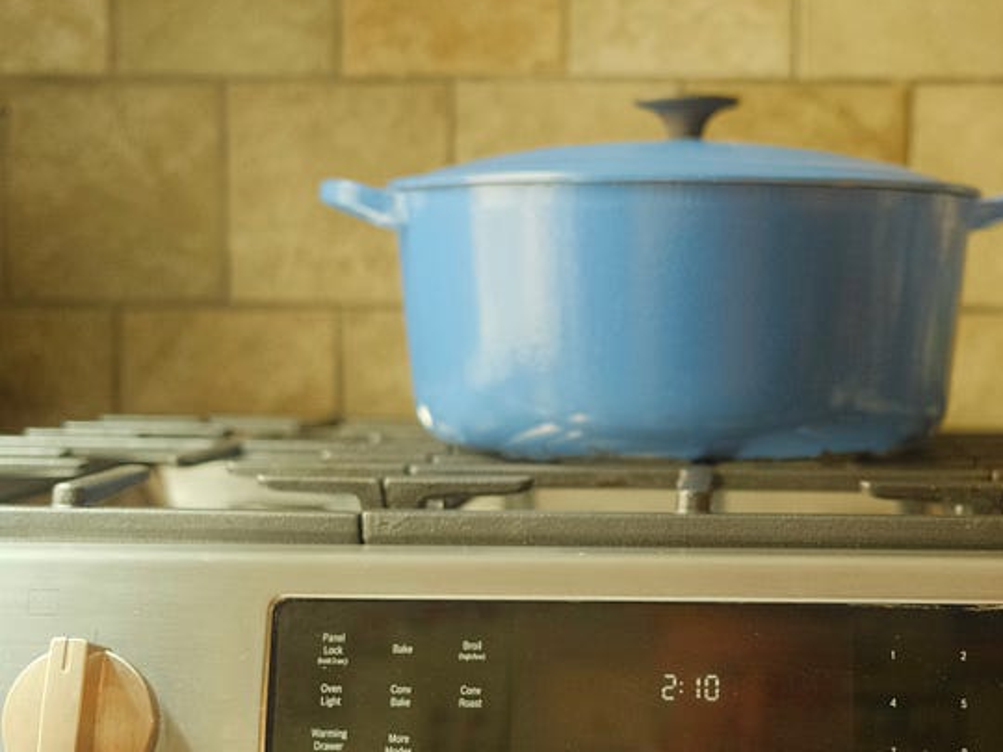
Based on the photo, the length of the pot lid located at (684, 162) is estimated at 10.9 inches.
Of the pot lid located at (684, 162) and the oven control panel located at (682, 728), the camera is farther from the pot lid.
